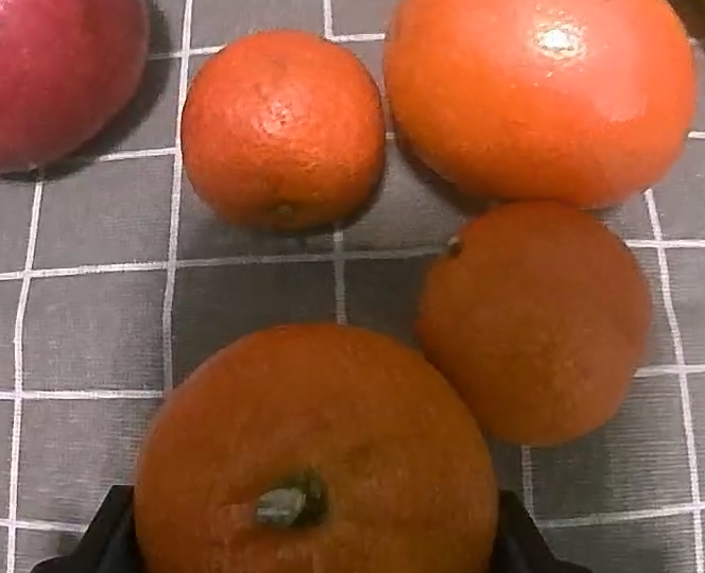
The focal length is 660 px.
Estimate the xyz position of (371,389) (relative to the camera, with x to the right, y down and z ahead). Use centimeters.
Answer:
(0.2, 1.3, 8.3)

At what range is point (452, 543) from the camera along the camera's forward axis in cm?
8.0

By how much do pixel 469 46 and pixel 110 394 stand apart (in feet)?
0.335

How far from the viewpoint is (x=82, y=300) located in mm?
143

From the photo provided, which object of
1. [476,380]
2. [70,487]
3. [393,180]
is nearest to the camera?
[476,380]

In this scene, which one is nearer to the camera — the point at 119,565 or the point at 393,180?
the point at 119,565

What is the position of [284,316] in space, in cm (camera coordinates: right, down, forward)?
(-1.5, 0.6, 14.0)

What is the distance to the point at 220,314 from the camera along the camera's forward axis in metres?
0.141

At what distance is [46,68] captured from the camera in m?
0.116

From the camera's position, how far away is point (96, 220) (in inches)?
5.89

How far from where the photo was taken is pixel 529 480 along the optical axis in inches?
4.97

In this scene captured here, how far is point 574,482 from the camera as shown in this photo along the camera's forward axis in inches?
4.93

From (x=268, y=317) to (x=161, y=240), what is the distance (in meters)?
0.032

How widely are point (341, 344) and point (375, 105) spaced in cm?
4.9

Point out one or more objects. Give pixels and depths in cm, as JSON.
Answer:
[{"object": "orange", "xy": [316, 503], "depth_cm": 7.3}]

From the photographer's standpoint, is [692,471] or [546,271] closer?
[546,271]

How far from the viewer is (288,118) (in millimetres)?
114

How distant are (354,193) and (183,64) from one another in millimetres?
72
